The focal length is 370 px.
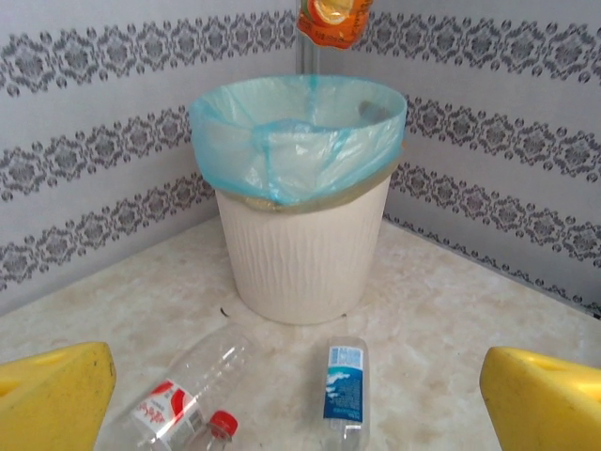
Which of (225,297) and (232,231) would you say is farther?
(225,297)

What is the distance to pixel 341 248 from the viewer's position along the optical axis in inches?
18.13

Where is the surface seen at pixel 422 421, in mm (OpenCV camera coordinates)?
(148, 223, 425)

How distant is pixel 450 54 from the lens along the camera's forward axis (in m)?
0.614

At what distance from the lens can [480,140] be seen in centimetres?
63.7

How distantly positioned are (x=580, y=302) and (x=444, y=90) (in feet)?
1.422

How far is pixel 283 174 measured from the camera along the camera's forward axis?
0.375 meters

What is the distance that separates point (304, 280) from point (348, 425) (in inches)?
6.95

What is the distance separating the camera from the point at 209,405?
407 mm

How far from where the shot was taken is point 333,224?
429 mm

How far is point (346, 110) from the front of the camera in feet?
1.847

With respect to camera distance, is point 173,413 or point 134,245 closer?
point 173,413

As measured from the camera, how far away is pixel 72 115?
21.29 inches

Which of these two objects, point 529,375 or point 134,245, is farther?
point 134,245

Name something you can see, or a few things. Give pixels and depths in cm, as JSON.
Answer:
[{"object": "red-capped bottle", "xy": [178, 409], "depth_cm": 37.7}, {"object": "blue-labelled bottle", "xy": [344, 395], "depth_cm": 39.3}, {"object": "orange bottle", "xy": [333, 20], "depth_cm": 31.3}, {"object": "bin", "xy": [310, 263], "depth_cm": 46.2}]

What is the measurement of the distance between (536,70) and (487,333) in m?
0.391

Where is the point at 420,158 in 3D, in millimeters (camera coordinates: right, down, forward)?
(251, -140, 733)

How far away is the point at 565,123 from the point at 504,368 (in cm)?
60.6
